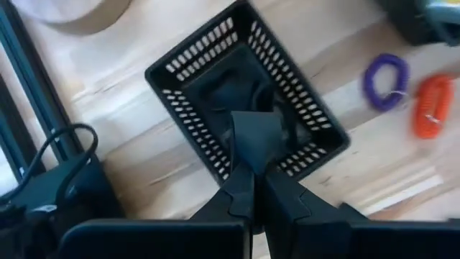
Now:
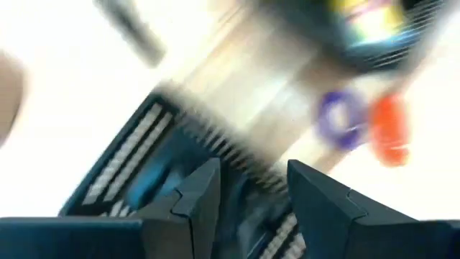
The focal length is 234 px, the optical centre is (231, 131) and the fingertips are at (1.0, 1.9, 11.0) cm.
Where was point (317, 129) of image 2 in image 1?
[362, 84]
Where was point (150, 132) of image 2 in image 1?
[226, 36]
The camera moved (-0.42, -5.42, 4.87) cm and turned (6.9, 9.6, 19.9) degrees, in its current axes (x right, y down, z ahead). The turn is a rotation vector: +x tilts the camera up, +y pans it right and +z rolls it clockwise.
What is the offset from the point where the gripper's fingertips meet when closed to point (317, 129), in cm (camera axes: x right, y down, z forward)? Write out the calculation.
In image 1: (362, 84)
Lens distortion: small
Without the rotation = (362, 84) rotated by (-6.9, -9.6, -19.9) degrees = (296, 83)
Shift in y = 83 − 129 = -46 px
Pixels from centre = 83 − 131 = -48 px
Depth = (focal length × move down − pixels from centre × move ahead) ÷ shift = (234 × (-5.42) − (-48) × 4.87) ÷ (-46) = (-1268.28 − (-233.76)) ÷ (-46) = -1034.52 ÷ (-46) = 22.5 cm
Right of the camera = (x − centre x) × depth ÷ focal length = (317 − 231) × 22.5 ÷ 234 = 8.3 cm
Down from the camera = (y − centre y) × depth ÷ focal length = (129 − 131) × 22.5 ÷ 234 = -0.2 cm
From the fingertips = (right, down, depth) − fingertips = (8.3, -0.2, 22.5) − (1.0, 1.9, 11.0) = (7.3, -2.1, 11.5) cm
Would closing now pinch that exact spot? no
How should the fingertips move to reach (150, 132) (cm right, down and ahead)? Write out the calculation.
In image 1: (226, 36)
Lens distortion: small
Without the rotation = (226, 36) rotated by (-6.9, -9.6, -19.9) degrees = (161, 79)
Shift in y = 79 − 132 = -53 px
Pixels from centre = 79 − 131 = -52 px
Depth = (focal length × move down − pixels from centre × move ahead) ÷ shift = (234 × (-5.42) − (-52) × 4.87) ÷ (-53) = (-1268.28 − (-253.24)) ÷ (-53) = -1015.04 ÷ (-53) = 19.2 cm
Right of the camera = (x − centre x) × depth ÷ focal length = (150 − 231) × 19.2 ÷ 234 = -6.6 cm
Down from the camera = (y − centre y) × depth ÷ focal length = (132 − 131) × 19.2 ÷ 234 = 0.1 cm
From the fingertips = (right, down, depth) − fingertips = (-6.6, 0.1, 19.2) − (1.0, 1.9, 11.0) = (-7.6, -1.8, 8.2) cm
Would closing now pinch that exact spot? no
